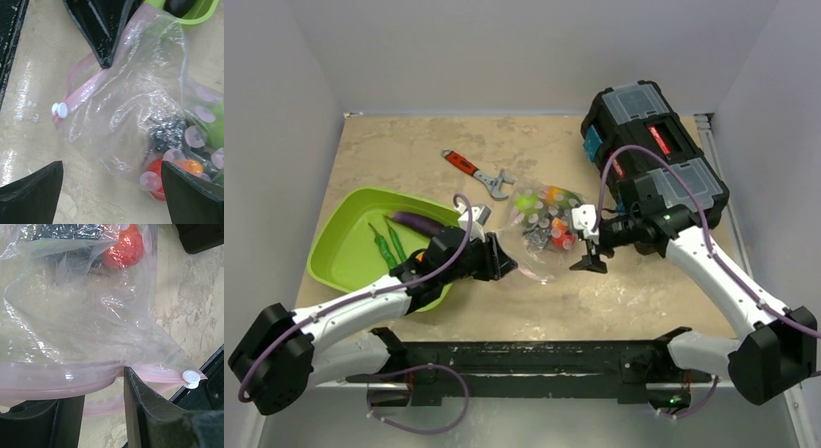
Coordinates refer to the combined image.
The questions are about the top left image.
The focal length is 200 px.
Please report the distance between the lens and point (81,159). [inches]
Approximately 12.0 inches.
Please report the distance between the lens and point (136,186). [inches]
Approximately 12.1 inches.
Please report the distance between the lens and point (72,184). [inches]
Approximately 11.6 inches.
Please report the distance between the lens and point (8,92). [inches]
Approximately 12.4 inches.
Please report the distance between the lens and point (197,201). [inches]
Approximately 3.2 inches.
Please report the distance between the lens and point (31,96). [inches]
Approximately 12.5 inches.
